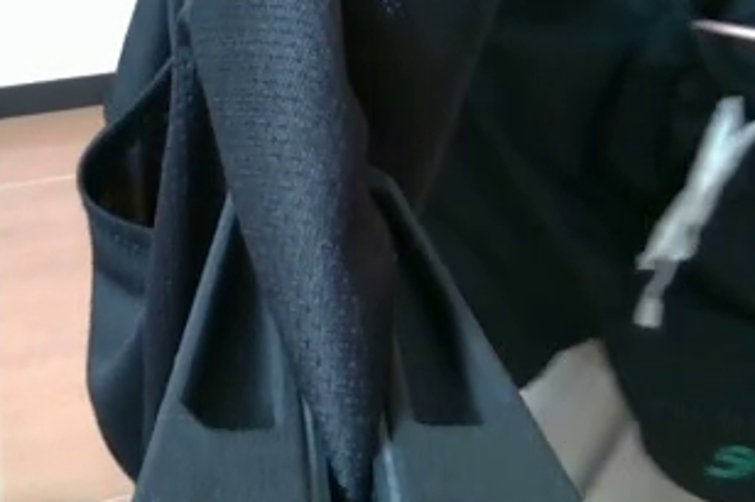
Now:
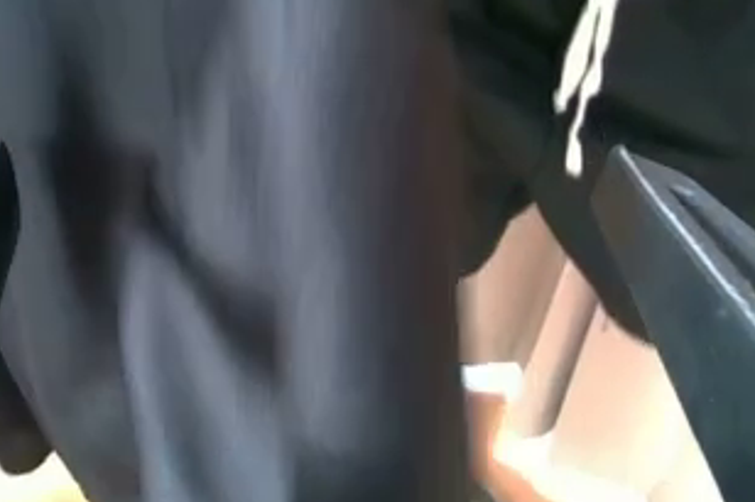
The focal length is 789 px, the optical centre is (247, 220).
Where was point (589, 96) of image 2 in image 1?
[677, 264]
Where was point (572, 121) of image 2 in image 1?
[650, 280]
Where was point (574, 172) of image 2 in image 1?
[647, 323]
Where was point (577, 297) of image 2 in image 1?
[603, 421]
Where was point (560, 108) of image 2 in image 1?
[641, 267]
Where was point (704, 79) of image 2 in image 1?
out of view
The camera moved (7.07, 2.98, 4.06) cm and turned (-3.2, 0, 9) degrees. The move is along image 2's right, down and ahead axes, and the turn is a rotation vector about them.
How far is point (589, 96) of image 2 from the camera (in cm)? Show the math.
Match in image 1: (677, 264)
Lens distortion: small
Without the rotation = (677, 264) rotated by (3.2, 0, -9) degrees = (675, 152)
Parallax in x = 675 - 589 = 86 px
Pixels from centre = 675 - 247 = 428 px
Depth = (focal length * move right - pixels from centre * move ahead) / parallax = (789 * 7.07 - 428 * 4.06) / 86 = (5578.23 - 1737.68) / 86 = 3840.55 / 86 = 44.7 cm
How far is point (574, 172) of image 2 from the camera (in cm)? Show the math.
Match in image 1: (647, 323)
Lens distortion: small
Without the rotation = (647, 323) rotated by (3.2, 0, -9) degrees = (653, 215)
Parallax in x = 653 - 574 = 79 px
Pixels from centre = 653 - 247 = 406 px
Depth = (focal length * move right - pixels from centre * move ahead) / parallax = (789 * 7.07 - 406 * 4.06) / 79 = (5578.23 - 1648.36) / 79 = 3929.87 / 79 = 49.7 cm
